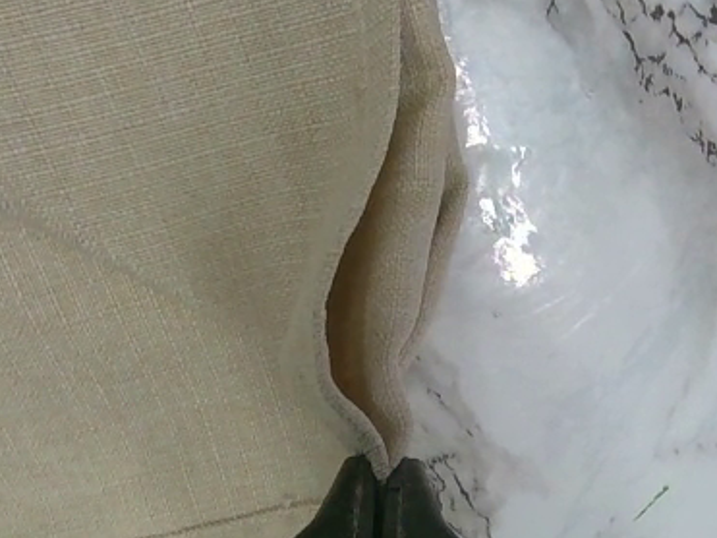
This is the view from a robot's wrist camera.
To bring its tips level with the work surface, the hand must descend 1.5 inches.
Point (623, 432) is 0.0 inches above the work surface.
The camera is 6.3 inches above the work surface.
